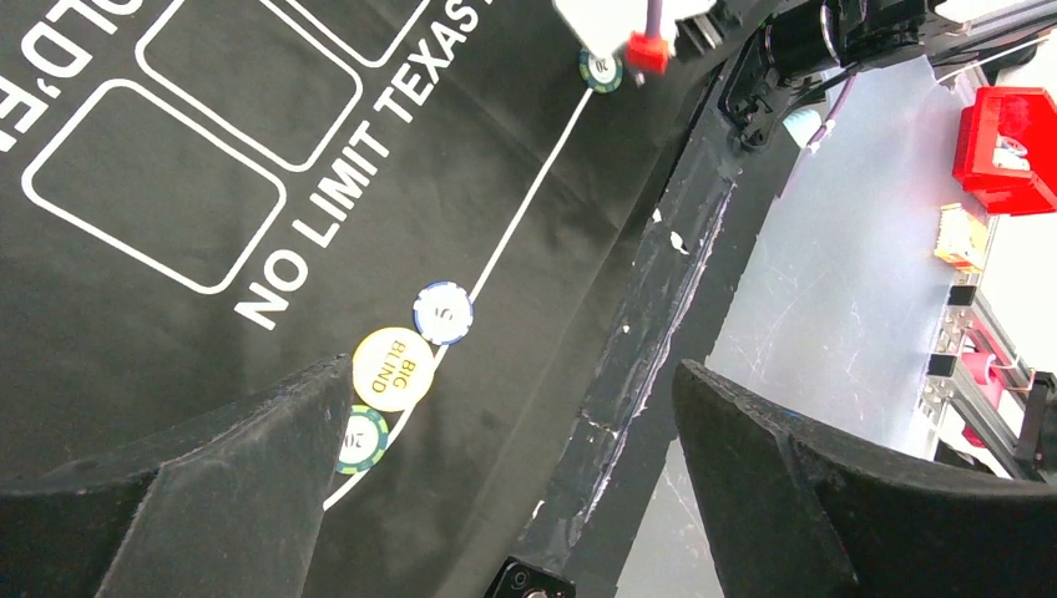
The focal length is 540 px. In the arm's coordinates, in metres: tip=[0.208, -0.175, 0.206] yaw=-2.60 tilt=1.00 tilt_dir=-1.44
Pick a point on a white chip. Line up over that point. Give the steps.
White chip: pixel (441, 304)
Going straight down, the gripper lands at: (340, 336)
Error right in the image ≈ 0.062 m
Error up in the image ≈ 0.018 m
Image right, in the arm's axes = (cos(yaw), sin(yaw)) = (cos(-2.60), sin(-2.60)) = (-0.857, -0.516)
Image up, in the arm's axes = (-sin(yaw), cos(yaw)) = (0.516, -0.857)
Move = error right × image right + error up × image up = 0.062 × (-0.857, -0.516) + 0.018 × (0.516, -0.857) = (-0.044, -0.047) m
Target = tip + move = (0.208, -0.175) + (-0.044, -0.047) = (0.164, -0.222) m
Length of the move = √((-0.044)² + (-0.047)²) = 0.064 m
Already lined up (within 0.02 m)? 0.064 ≥ 0.02, so no
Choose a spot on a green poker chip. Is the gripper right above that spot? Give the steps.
Green poker chip: pixel (364, 442)
Going straight down, the gripper lands at: (340, 336)
Error right in the image ≈ 0.014 m
Error up in the image ≈ -0.063 m
Image right, in the arm's axes = (cos(yaw), sin(yaw)) = (cos(-2.60), sin(-2.60)) = (-0.857, -0.516)
Image up, in the arm's axes = (-sin(yaw), cos(yaw)) = (0.516, -0.857)
Move = error right × image right + error up × image up = 0.014 × (-0.857, -0.516) + (-0.063) × (0.516, -0.857) = (-0.045, 0.047) m
Target = tip + move = (0.208, -0.175) + (-0.045, 0.047) = (0.163, -0.128) m
Length of the move = √((-0.045)² + 0.047²) = 0.065 m
Lined up (within 0.02 m)? 0.065 ≥ 0.02, so no
